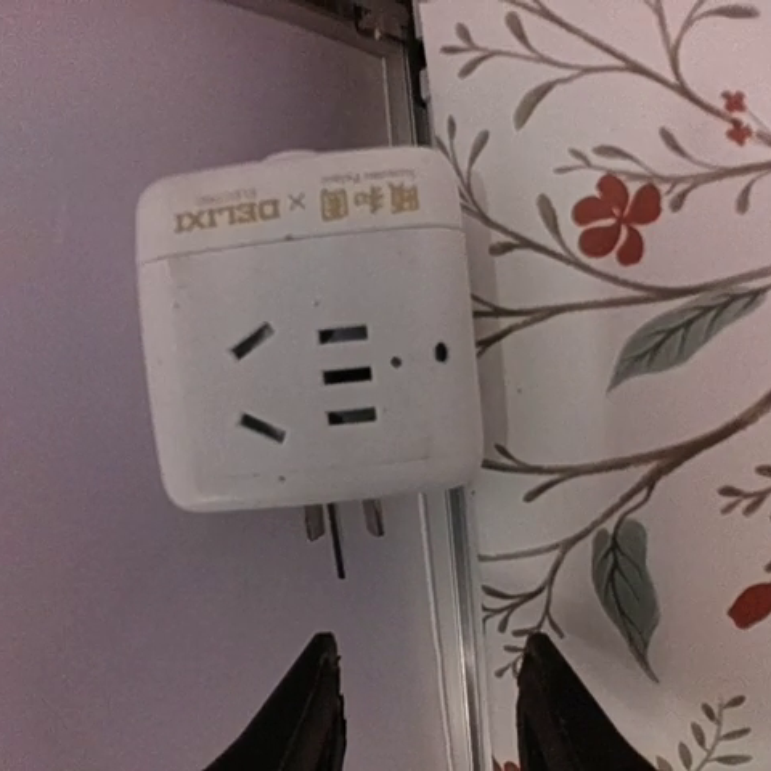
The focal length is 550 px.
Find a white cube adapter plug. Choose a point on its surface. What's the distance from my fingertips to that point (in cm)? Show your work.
Where the fingertips would meet: pixel (431, 660), depth ≈ 9.3 cm
White cube adapter plug: pixel (314, 330), depth ≈ 8.3 cm
Forward = object depth - fingertip depth = 8.3 - 9.3 = -1.0 cm
Right of the fingertips ≈ -1.8 cm
Down from the fingertips ≈ -6.0 cm
Distance = √(forward² + right² + down²) = √((-1.0)² + (-1.8)² + (-6.0)²) = 6.3 cm
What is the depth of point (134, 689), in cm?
10.2
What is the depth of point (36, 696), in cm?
8.4
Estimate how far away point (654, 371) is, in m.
0.084
